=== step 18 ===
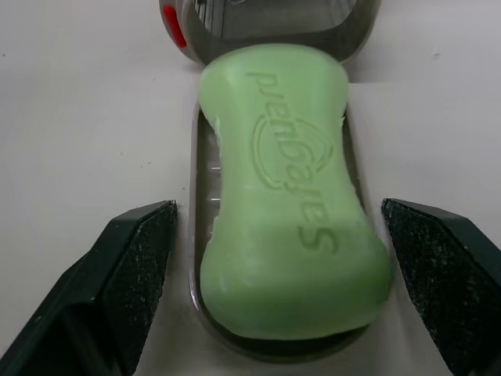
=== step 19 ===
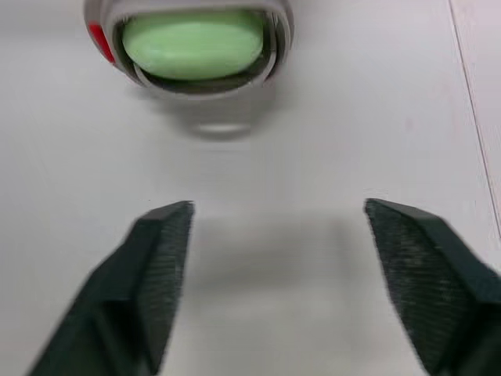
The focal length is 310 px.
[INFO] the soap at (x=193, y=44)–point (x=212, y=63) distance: 0.8 cm.
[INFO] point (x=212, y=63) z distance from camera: 9.6 cm.
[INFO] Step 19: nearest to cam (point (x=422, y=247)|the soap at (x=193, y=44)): Point (x=422, y=247).
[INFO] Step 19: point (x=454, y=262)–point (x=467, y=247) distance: 0.7 cm.
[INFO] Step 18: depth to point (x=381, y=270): 7.6 cm.
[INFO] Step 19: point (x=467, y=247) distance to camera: 6.7 cm.
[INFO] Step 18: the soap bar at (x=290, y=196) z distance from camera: 7.9 cm.
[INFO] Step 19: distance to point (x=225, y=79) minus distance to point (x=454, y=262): 4.4 cm.
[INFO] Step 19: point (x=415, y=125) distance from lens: 15.1 cm.
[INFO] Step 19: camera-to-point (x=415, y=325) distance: 7.4 cm.
